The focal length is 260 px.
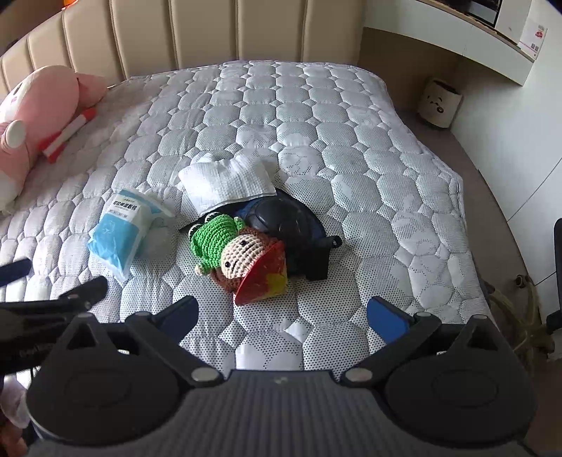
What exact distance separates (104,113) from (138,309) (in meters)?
0.521

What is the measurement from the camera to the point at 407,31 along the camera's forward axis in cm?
58.8

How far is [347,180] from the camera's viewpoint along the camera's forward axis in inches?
14.56

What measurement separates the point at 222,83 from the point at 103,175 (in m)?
0.343

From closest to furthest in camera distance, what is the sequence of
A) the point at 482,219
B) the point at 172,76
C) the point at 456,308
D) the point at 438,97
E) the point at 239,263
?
1. the point at 239,263
2. the point at 456,308
3. the point at 172,76
4. the point at 482,219
5. the point at 438,97

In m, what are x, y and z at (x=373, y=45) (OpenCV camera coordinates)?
(0.467, -0.980, 1.002)

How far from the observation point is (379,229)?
328mm

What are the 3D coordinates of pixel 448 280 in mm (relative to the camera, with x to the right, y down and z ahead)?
(219, 54, 291)

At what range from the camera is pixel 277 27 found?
0.543m

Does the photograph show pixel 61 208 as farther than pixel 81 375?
Yes

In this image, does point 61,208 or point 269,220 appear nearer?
point 269,220

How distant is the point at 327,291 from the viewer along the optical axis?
28.6cm

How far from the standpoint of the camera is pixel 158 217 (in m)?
0.309

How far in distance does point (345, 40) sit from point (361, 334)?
749mm

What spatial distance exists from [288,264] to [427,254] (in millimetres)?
189

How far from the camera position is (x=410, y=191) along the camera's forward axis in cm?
36.2

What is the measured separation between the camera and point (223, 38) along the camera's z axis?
559mm
